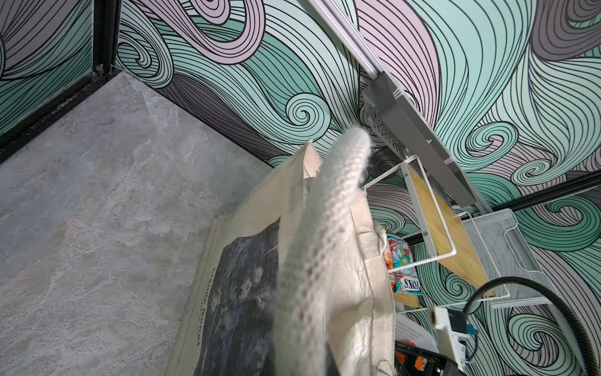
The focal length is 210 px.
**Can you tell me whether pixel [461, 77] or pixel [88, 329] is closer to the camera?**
Pixel [88, 329].

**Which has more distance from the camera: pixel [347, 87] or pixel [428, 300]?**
Pixel [428, 300].

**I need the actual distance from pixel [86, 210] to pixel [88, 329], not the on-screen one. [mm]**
166 mm.

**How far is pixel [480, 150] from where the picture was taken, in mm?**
621 mm.

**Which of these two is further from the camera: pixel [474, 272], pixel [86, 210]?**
Pixel [474, 272].

